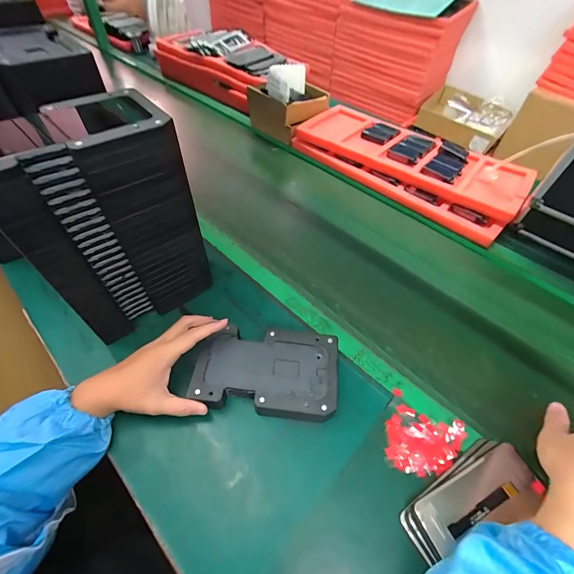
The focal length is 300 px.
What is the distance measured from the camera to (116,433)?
1.236 ft

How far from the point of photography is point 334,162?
814 millimetres

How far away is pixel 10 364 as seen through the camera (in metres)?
0.642

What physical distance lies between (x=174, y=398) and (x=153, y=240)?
8.16 inches

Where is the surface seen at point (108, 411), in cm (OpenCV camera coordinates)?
(-21.3, 14.9, 36.0)

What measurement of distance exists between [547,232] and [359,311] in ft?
1.424

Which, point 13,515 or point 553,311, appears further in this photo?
point 553,311

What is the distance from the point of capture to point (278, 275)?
0.556 metres

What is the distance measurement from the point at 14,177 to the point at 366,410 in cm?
44.9

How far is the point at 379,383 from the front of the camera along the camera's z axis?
1.409 ft

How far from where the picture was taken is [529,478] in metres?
0.356

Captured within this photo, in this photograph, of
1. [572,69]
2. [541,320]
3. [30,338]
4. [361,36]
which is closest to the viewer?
[541,320]

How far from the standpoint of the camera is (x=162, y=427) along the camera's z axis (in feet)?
1.281

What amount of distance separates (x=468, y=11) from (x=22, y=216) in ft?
7.228

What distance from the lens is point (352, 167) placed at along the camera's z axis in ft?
2.603

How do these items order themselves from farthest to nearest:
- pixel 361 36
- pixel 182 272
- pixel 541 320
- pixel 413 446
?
pixel 361 36
pixel 541 320
pixel 182 272
pixel 413 446

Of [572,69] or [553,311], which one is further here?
[572,69]

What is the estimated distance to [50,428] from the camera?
12.79 inches

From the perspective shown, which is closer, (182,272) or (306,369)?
(306,369)

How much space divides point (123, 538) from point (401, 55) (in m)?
2.263

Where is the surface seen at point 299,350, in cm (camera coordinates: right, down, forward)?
(1.8, 9.1, 42.8)

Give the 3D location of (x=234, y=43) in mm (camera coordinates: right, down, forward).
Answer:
(-189, -884, 1091)

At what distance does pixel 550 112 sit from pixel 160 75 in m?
1.588
